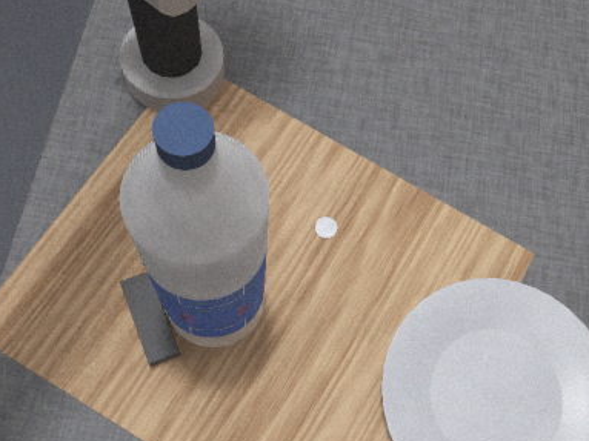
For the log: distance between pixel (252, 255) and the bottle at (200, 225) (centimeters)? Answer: Estimated: 6.4 cm.
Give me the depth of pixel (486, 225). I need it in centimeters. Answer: 67.9 cm from the camera.
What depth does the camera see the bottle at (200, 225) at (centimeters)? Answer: I'd say 38.3 cm.
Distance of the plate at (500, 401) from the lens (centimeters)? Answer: Around 60.7 cm.
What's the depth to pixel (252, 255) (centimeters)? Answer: Its depth is about 43.9 cm.
